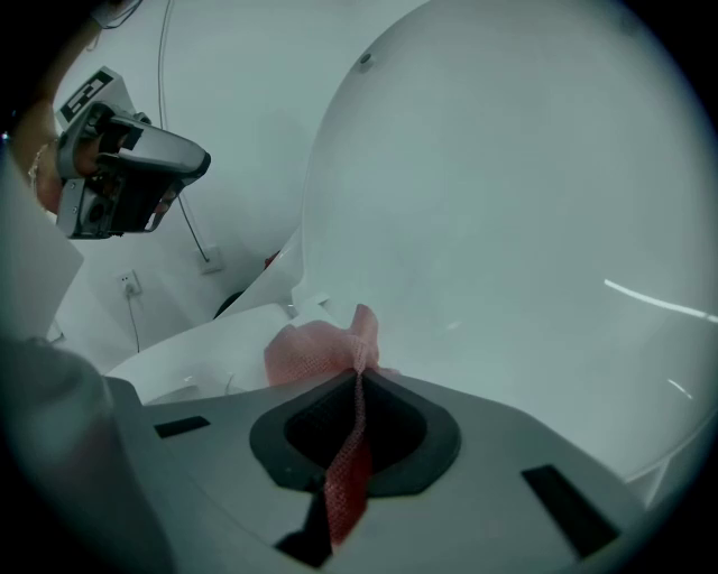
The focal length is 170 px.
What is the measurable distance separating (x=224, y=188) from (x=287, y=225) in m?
0.28

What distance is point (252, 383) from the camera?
0.405ft

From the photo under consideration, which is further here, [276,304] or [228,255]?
[228,255]

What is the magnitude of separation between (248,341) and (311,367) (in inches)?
3.60

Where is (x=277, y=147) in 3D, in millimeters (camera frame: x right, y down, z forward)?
(-325, -536, 512)

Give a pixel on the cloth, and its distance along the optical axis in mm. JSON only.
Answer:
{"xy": [310, 350], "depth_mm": 119}

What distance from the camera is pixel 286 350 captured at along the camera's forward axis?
0.12 meters

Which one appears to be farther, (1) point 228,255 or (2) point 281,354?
(1) point 228,255

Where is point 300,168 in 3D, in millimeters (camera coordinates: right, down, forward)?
(-254, -482, 599)

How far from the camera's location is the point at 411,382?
0.276 ft

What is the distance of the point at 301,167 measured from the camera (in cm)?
60.1

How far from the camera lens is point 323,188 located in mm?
169

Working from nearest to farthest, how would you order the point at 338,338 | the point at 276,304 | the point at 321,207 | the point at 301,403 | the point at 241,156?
the point at 301,403, the point at 338,338, the point at 321,207, the point at 276,304, the point at 241,156

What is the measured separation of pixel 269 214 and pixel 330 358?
677 millimetres

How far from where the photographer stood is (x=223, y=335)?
0.16 metres

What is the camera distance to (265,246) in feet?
2.05

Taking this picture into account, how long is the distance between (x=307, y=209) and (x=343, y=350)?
0.17 m

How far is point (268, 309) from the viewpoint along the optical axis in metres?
0.20
